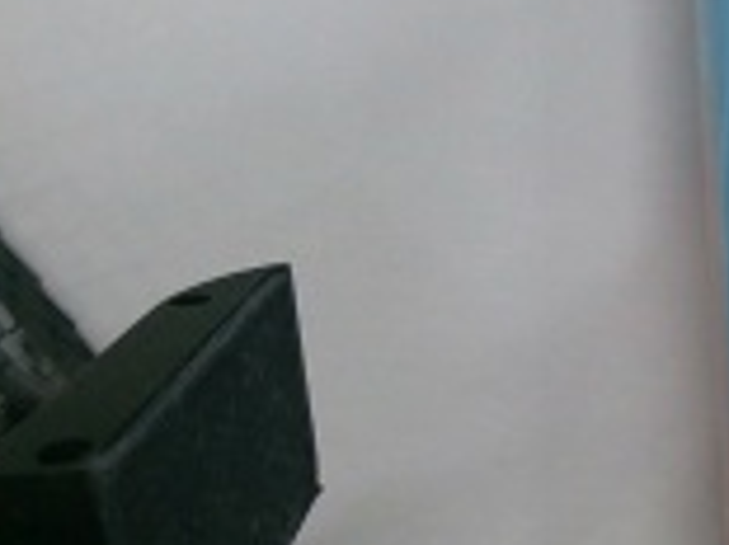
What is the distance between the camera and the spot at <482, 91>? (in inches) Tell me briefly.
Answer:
The spot at <482, 91> lies at roughly 8.9 inches from the camera.
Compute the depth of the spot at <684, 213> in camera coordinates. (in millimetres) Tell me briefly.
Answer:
Relative to the camera, the spot at <684, 213> sits at a depth of 204 millimetres.
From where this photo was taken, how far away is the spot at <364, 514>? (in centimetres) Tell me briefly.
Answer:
The distance from the camera to the spot at <364, 514> is 18.8 centimetres.
